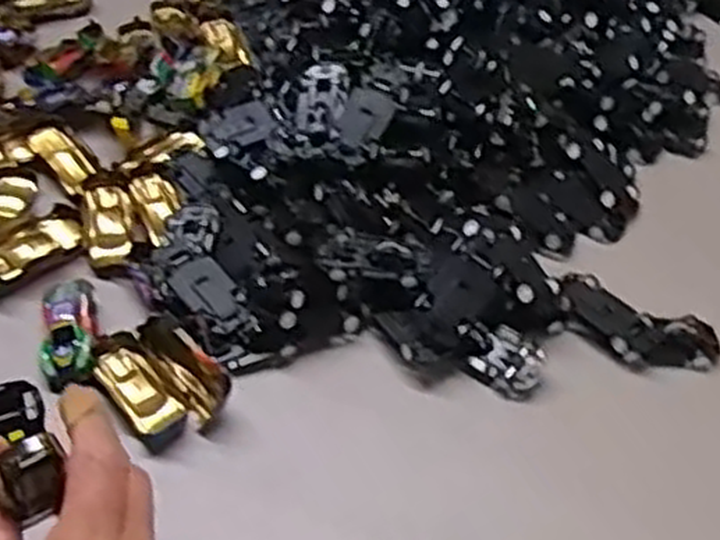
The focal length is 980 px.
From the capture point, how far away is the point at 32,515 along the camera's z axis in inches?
14.61

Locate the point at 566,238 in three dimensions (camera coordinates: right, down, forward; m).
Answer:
(0.127, -0.019, 0.614)

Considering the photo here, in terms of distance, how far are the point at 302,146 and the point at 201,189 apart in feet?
0.225

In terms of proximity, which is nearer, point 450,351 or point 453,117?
point 450,351

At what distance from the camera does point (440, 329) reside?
52.0 cm

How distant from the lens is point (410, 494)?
0.483 m

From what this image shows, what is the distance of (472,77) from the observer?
2.033 feet

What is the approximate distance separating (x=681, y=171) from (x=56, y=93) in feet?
1.382

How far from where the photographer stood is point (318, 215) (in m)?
0.577

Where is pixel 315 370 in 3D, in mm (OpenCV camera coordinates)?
(-24, 55, 530)

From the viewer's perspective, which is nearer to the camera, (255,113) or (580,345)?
(580,345)

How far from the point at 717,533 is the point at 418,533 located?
0.144 metres

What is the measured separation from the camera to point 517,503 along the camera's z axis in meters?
0.484

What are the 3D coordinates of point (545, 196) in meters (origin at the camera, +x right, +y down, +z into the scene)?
(0.117, -0.046, 0.626)

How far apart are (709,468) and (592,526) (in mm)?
75

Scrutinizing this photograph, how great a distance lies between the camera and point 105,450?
1.117ft

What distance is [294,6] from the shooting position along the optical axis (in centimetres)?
67.5

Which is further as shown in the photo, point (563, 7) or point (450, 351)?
point (563, 7)

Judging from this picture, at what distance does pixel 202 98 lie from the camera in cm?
65.0

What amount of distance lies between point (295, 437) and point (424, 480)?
0.068m

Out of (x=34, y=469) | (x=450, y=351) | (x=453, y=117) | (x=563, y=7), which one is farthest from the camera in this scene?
(x=563, y=7)

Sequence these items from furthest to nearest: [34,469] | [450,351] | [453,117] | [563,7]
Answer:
[563,7] → [453,117] → [450,351] → [34,469]

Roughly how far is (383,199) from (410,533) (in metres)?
0.193
